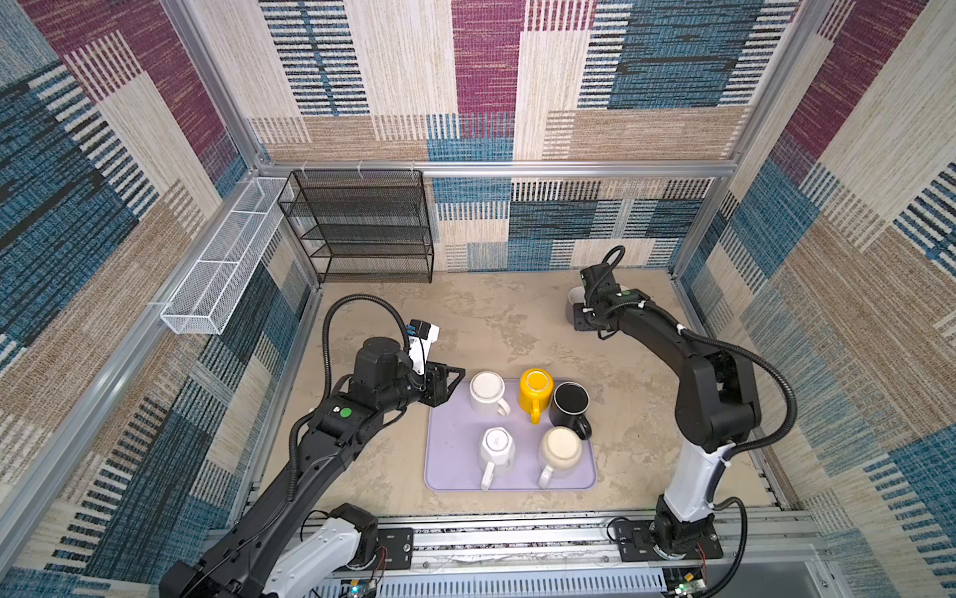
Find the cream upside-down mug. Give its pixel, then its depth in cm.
(561, 447), 78.8 cm
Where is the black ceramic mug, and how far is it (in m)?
(570, 399), 0.848 m
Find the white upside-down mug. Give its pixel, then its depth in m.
(486, 389), 0.886 m
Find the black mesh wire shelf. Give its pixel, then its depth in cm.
(354, 225), 112.6 cm
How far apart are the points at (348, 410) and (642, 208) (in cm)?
97.2
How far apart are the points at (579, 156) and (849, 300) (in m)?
0.630
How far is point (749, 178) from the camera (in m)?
0.933
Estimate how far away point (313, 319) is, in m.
1.147
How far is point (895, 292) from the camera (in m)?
0.601
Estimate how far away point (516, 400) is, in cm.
94.6
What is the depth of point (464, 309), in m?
1.145
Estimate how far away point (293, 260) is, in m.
1.146
